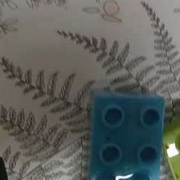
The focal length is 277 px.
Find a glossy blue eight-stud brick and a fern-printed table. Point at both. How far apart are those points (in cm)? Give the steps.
Glossy blue eight-stud brick: at (125, 159), depth ≈ 12.1 cm
Fern-printed table: at (26, 3), depth ≈ 12.7 cm
Gap across the image ≈ 8.3 cm
Depth gap = 12.7 − 12.1 = 0.6 cm
Straight-line distance = √(gap across the image² + depth gap²) = √(8.3² + 0.6²) = 8.3 cm
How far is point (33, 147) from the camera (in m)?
0.13
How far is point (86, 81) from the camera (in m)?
0.13
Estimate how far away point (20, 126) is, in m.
0.13
